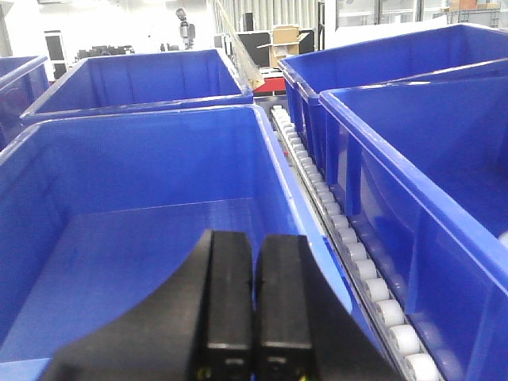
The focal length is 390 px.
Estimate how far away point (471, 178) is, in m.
0.657
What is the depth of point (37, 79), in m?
0.945
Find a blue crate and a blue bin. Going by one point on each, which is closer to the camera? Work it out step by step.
Blue crate: pixel (24, 79), depth ≈ 87.7 cm
Blue bin: pixel (193, 78), depth ≈ 103.7 cm
Comparison: 87.7 < 103.7
Closer: blue crate
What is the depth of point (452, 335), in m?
0.332
